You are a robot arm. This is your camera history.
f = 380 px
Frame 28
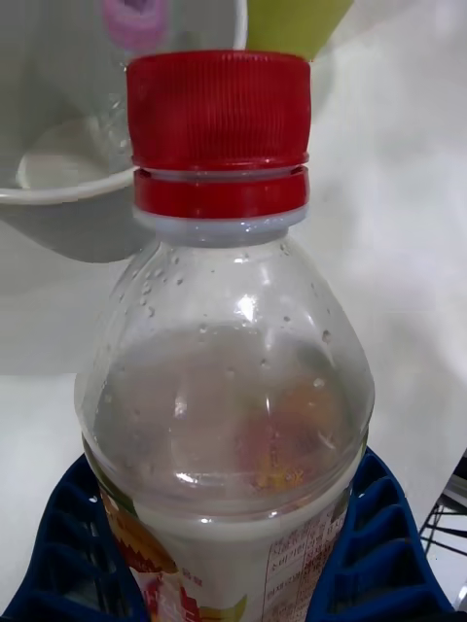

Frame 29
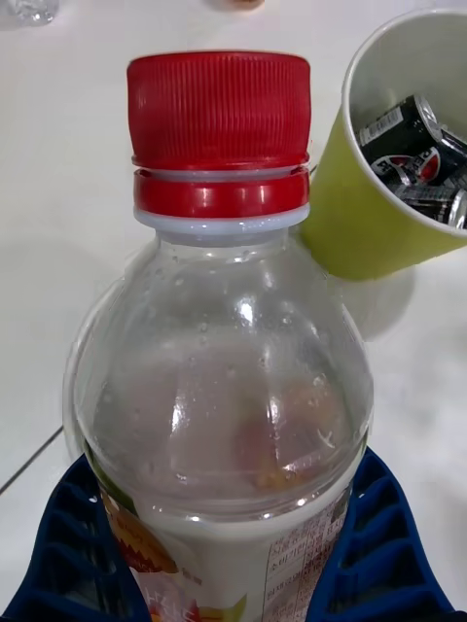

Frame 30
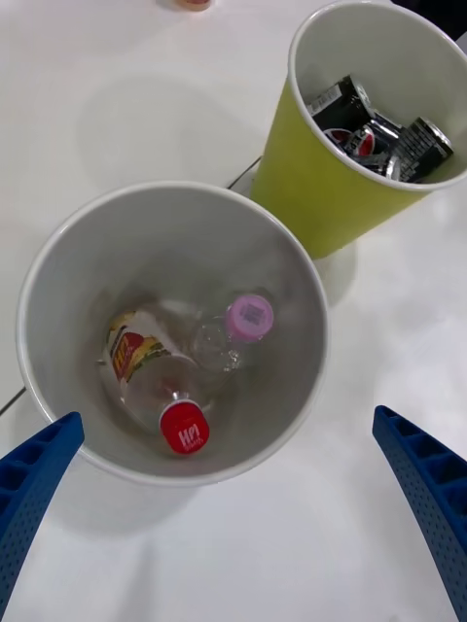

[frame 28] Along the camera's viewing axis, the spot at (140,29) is 7.7 inches out.
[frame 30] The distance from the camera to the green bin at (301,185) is 14.5 inches.
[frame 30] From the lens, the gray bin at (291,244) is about 11.3 inches away.
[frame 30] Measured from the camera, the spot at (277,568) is 17.3 inches away.
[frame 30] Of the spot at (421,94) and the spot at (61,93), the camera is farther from the spot at (61,93).
